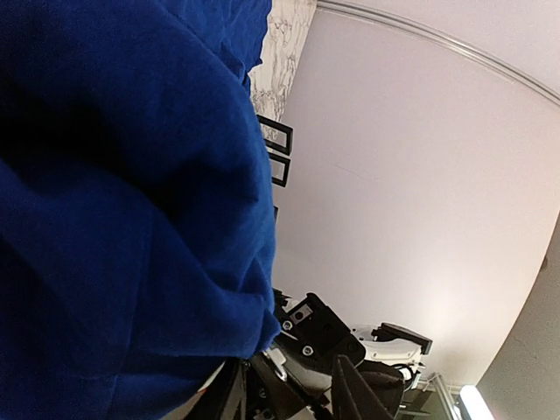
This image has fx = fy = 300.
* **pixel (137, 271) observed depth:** 6 cm
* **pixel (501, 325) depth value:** 77 cm
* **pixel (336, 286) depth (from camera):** 82 cm
